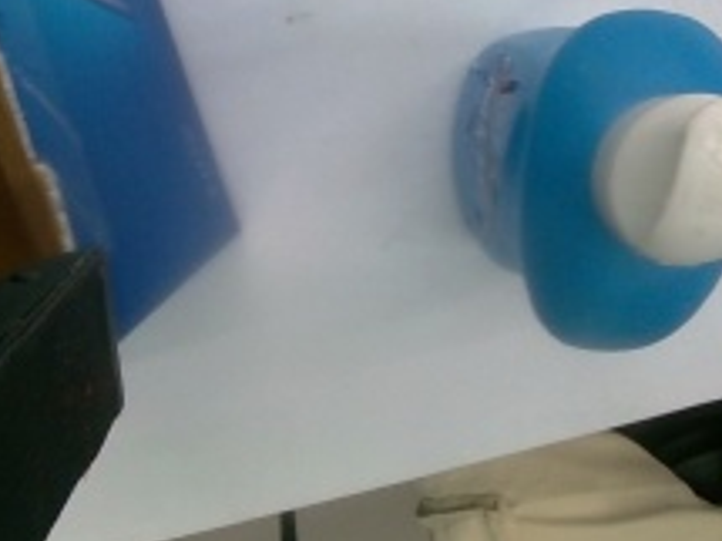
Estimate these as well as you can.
* **the spot at pixel 686,421 camera distance:** 58.3 centimeters
* **distance from camera to the bottle located at 589,210:** 15.2 centimeters
* **farther from lens, the spot at pixel 522,176 or the spot at pixel 394,5:** The spot at pixel 394,5
* **distance between the bottle located at 589,210 and the spot at pixel 394,5:** 18.6 centimeters
* **depth reading for the spot at pixel 639,105:** 14.2 centimeters
